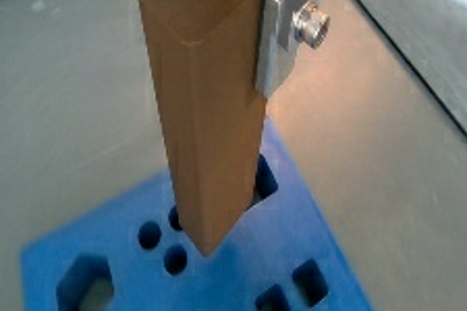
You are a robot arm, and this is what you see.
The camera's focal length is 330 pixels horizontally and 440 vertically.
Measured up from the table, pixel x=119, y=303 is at 0.05 m.
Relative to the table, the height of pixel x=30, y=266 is 0.05 m.
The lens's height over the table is 0.31 m.
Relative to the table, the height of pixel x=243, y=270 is 0.05 m.
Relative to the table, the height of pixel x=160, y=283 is 0.05 m.
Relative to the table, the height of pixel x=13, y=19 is 0.00 m.
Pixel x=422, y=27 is 0.03 m above the table.
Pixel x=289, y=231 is 0.05 m above the table.
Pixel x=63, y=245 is 0.05 m above the table.
